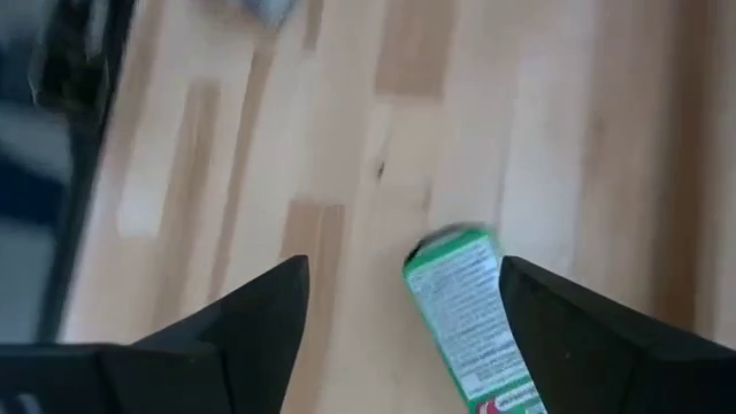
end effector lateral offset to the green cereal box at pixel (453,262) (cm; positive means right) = 2
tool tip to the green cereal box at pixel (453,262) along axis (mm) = 36
